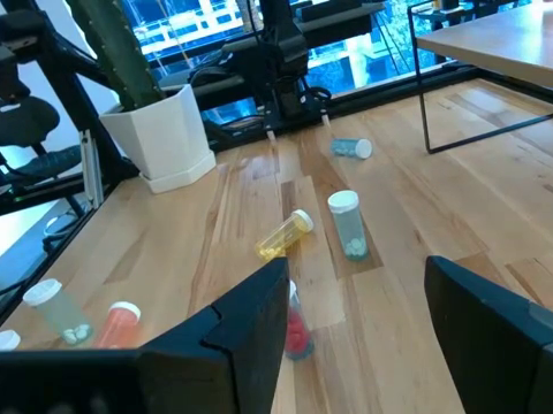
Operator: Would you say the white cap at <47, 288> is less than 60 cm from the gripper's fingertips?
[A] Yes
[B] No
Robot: A
